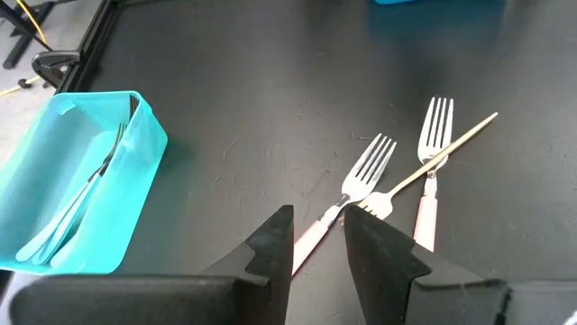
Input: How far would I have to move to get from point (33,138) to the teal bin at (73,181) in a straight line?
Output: ~6.2 centimetres
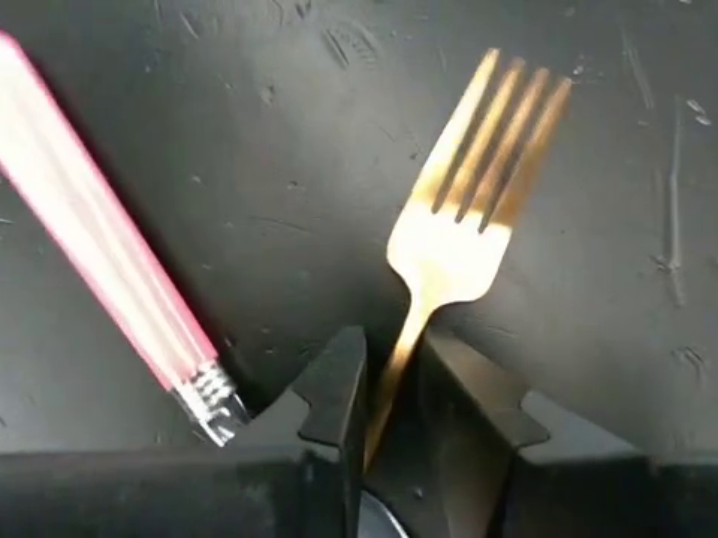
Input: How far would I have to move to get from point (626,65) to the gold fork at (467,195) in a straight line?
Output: ~4.6 centimetres
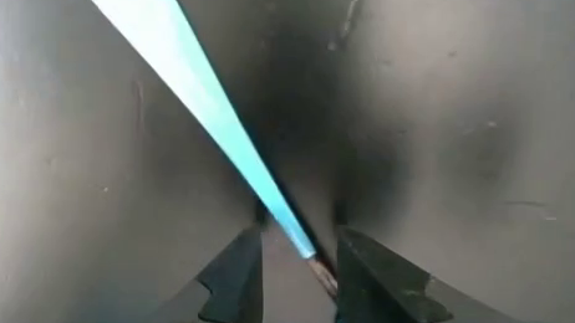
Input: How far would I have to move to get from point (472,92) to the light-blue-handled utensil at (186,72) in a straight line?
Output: ~7.3 centimetres
